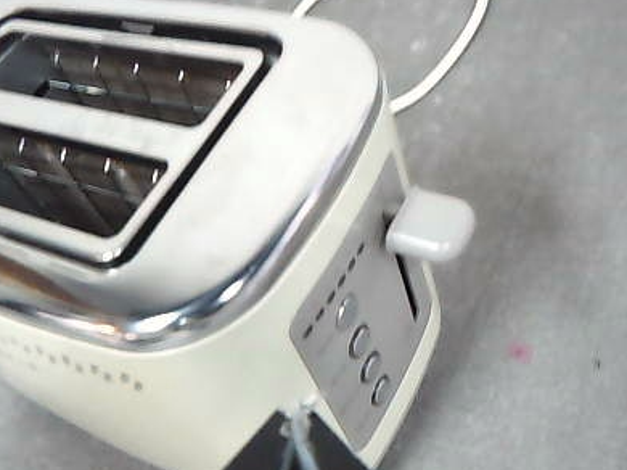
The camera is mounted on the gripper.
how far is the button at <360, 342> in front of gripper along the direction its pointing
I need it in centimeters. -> 13.5 centimeters
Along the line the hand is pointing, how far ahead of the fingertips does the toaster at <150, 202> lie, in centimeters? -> 11.6 centimeters
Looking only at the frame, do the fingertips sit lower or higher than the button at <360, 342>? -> lower
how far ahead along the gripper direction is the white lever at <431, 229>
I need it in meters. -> 0.135 meters
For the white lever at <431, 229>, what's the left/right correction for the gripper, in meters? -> 0.045 meters right
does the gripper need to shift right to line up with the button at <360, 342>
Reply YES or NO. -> YES
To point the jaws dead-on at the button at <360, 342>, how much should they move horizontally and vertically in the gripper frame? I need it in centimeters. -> 2.1 centimeters right, 4.8 centimeters down
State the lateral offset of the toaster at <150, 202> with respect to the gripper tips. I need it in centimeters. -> 5.1 centimeters left
